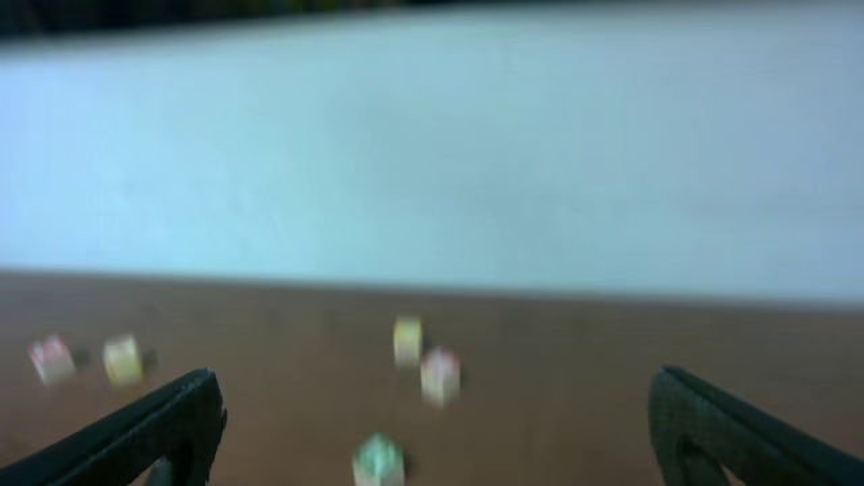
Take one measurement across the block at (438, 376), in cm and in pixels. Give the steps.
Physical span: about 3.9 cm
Opposite edges: (421, 376), (459, 376)
Apparent span = 459 - 421 = 38 px
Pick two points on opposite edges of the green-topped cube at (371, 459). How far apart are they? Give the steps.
Physical span: about 3.9 cm
Opposite edges: (354, 459), (402, 459)
Apparent span = 402 - 354 = 48 px
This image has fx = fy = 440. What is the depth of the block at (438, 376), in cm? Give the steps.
Distance from the camera = focal length * physical span / apparent span = 440 * 3.9 / 38 = 45.2 cm
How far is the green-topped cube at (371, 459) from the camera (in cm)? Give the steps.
Distance from the camera = focal length * physical span / apparent span = 440 * 3.9 / 48 = 35.8 cm
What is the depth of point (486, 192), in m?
0.61
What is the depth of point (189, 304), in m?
0.66
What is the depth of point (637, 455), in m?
0.38
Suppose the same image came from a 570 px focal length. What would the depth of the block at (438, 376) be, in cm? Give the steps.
Distance from the camera = focal length * physical span / apparent span = 570 * 3.9 / 38 = 58.5 cm
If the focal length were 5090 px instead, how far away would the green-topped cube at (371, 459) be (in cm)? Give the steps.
Distance from the camera = focal length * physical span / apparent span = 5090 * 3.9 / 48 = 413.6 cm
